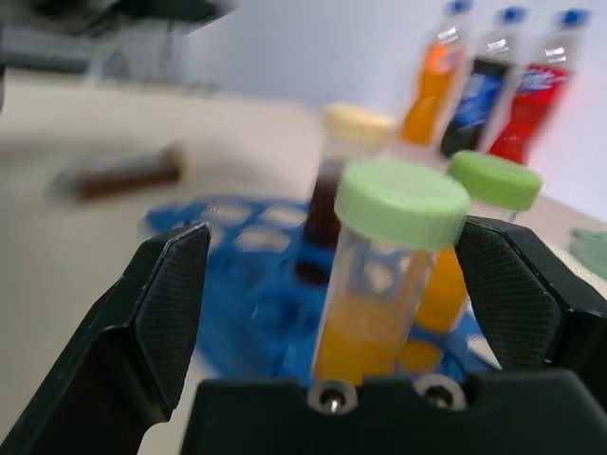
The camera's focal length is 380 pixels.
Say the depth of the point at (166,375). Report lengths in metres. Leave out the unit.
0.069
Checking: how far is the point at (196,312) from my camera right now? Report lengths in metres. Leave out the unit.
0.090
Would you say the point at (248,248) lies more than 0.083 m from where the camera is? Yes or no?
Yes.
